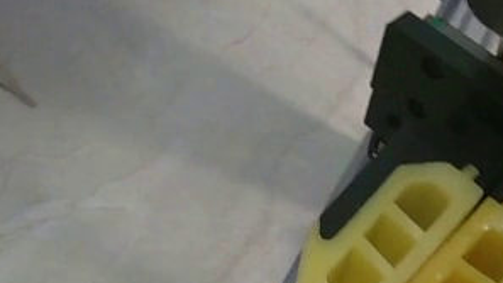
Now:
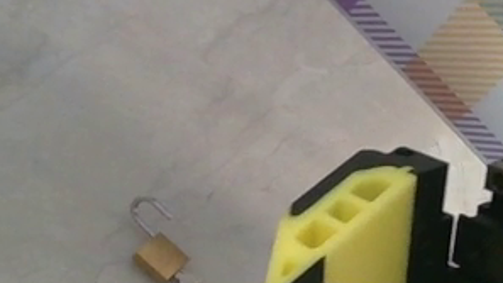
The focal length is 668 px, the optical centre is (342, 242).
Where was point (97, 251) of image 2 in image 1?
out of view
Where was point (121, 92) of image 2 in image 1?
out of view
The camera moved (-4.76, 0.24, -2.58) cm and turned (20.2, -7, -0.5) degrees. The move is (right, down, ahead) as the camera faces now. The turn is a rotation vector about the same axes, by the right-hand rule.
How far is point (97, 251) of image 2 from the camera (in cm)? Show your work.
Match in image 1: out of view, so can't triangulate
Estimated depth ≈ 37.3 cm
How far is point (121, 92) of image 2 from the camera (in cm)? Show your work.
Match in image 1: out of view, so can't triangulate
Estimated depth ≈ 44.6 cm
